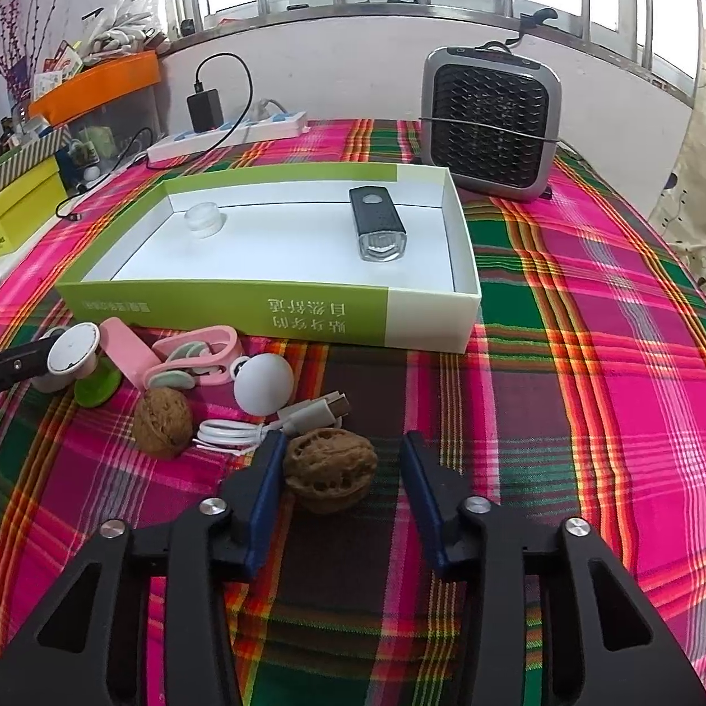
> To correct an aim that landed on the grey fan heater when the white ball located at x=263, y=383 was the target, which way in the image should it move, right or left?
left
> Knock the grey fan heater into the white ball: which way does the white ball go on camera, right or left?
left
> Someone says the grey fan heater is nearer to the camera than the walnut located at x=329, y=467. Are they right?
no
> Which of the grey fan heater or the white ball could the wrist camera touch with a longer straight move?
the grey fan heater
